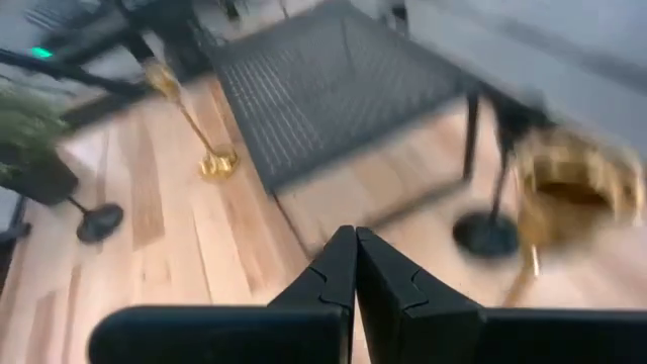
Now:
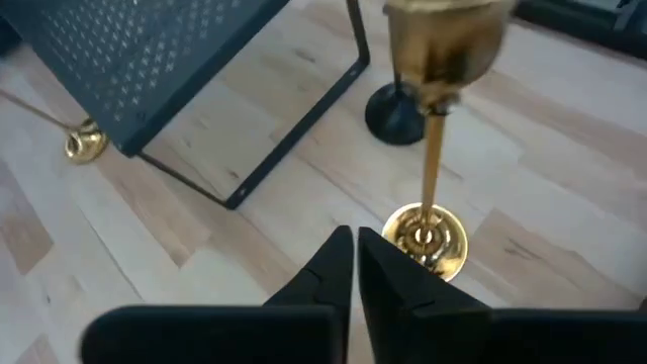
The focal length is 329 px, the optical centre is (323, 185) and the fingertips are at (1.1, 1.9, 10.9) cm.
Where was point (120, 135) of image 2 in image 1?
[266, 176]
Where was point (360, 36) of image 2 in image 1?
[468, 161]
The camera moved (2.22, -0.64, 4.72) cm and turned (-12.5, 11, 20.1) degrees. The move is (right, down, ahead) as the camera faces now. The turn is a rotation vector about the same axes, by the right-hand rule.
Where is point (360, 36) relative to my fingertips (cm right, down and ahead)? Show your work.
Match in image 1: (468, 161)
Lens distortion: small, but the shift is too small to rely on once the turn is undone
Depth by eye ≈ 31.3 cm
Right of the camera = (x - centre x) · depth / focal length = (360 - 323) · 31.3 / 329 = 3.5 cm
Down from the camera = (y - centre y) · depth / focal length = (36 - 185) · 31.3 / 329 = -14.2 cm
From the fingertips = (right, down, depth) - fingertips = (3.5, -14.2, 31.3) - (1.1, 1.9, 10.9) = (2.4, -16.1, 20.4) cm
Between the fingers? no
